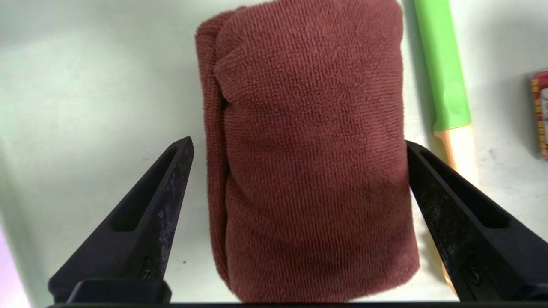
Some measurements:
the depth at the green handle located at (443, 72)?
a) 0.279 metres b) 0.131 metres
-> b) 0.131 metres
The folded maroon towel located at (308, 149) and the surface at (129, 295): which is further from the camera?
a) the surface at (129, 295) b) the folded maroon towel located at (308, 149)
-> b) the folded maroon towel located at (308, 149)
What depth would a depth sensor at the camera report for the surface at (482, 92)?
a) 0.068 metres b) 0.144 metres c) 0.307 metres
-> b) 0.144 metres
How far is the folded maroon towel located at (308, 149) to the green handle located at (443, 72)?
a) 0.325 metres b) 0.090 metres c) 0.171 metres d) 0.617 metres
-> b) 0.090 metres
